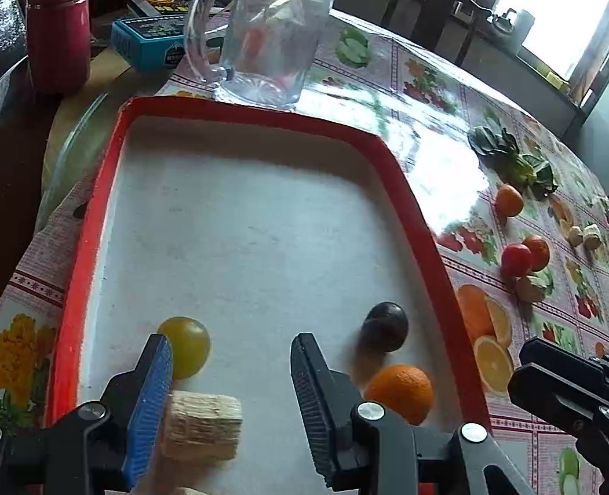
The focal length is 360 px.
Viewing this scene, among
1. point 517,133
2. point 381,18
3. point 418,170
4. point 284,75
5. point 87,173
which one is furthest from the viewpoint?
point 381,18

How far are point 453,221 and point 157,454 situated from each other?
11.69 inches

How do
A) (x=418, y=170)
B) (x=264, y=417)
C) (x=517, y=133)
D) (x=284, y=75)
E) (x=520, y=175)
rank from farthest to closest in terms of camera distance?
1. (x=517, y=133)
2. (x=520, y=175)
3. (x=418, y=170)
4. (x=284, y=75)
5. (x=264, y=417)

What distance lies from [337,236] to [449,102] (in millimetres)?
355

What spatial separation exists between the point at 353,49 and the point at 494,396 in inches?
16.81

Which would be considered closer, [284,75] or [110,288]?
[110,288]

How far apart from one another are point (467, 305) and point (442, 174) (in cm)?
16.0

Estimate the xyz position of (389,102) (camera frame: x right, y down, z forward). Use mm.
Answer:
(110, -175, 406)

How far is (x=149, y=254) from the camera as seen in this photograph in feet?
0.596

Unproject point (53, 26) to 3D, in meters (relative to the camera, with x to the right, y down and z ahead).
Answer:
(-0.227, -0.220, 0.230)

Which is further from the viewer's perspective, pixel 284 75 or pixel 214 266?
pixel 284 75

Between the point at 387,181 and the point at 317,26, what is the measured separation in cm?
14.0

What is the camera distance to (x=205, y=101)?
0.781 feet

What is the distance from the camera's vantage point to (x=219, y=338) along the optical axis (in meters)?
0.169

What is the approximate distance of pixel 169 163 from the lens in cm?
22.6

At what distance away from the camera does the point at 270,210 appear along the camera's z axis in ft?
0.762

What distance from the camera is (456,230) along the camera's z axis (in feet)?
1.001

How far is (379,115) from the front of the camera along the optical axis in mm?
384

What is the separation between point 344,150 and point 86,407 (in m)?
0.265

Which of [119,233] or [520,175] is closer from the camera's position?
[119,233]

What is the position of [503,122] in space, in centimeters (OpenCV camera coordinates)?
(34.0, -20.1, 50.2)

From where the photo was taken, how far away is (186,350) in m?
0.140

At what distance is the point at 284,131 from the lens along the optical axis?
0.888 feet
